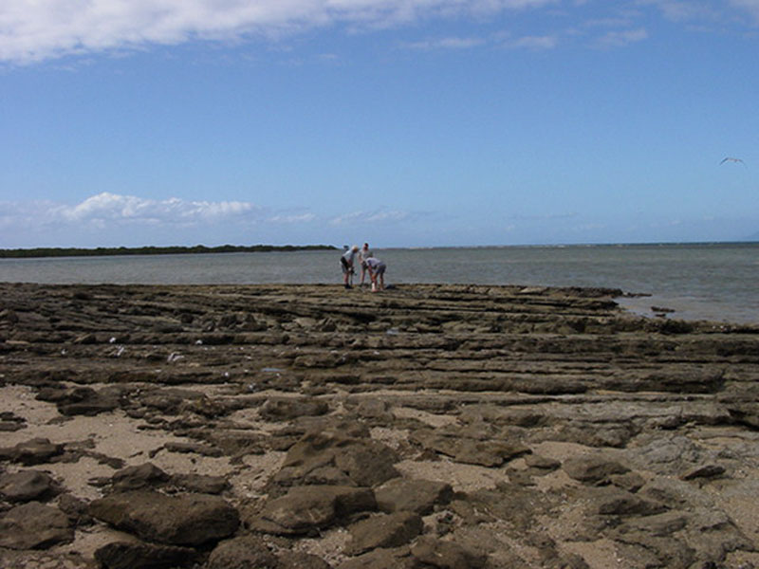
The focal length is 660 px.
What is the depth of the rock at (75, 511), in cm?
488.7
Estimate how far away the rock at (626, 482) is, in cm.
573.8
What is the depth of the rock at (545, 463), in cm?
611.7
